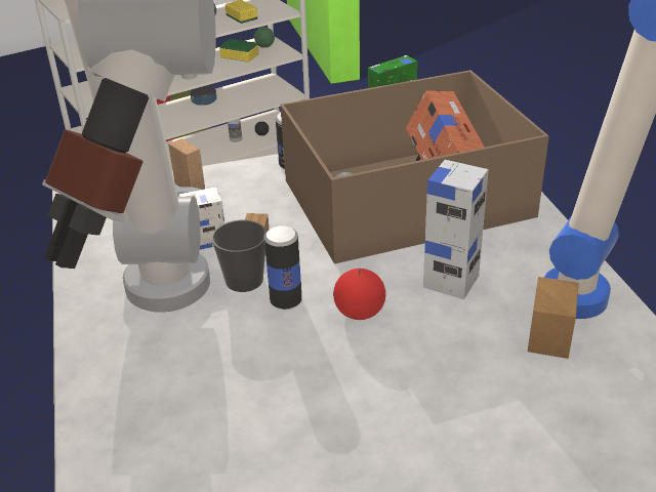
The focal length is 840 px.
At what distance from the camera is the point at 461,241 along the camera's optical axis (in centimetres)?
131.5

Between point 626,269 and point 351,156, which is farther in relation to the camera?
point 626,269

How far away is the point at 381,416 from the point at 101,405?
40.1 centimetres

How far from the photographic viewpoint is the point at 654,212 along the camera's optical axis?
2676mm

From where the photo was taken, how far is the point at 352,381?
4.044ft

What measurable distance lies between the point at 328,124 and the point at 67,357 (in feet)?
2.218

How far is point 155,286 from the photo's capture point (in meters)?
1.375

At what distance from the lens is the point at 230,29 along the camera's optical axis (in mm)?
2534

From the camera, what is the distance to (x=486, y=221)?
1.529m

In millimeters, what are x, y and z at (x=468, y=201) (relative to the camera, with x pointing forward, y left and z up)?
(1268, -212, 67)

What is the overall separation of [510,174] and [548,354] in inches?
14.36

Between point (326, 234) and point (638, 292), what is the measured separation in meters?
1.246

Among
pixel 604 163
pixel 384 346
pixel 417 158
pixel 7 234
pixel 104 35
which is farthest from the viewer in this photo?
pixel 7 234

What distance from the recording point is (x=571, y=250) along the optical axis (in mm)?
1271

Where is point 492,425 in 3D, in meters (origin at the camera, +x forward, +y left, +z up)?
(1.155, -0.225, -0.247)

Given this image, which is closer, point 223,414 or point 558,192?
point 223,414

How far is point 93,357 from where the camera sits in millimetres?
1293
